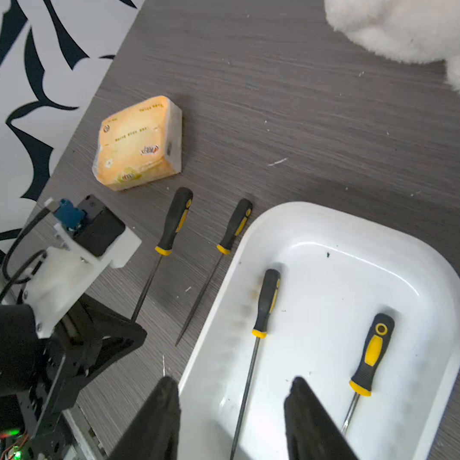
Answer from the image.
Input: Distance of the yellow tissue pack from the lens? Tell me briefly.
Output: About 15.7 inches.
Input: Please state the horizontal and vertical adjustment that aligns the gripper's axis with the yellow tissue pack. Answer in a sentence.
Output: The move is 5.5 inches to the left and 0.4 inches up.
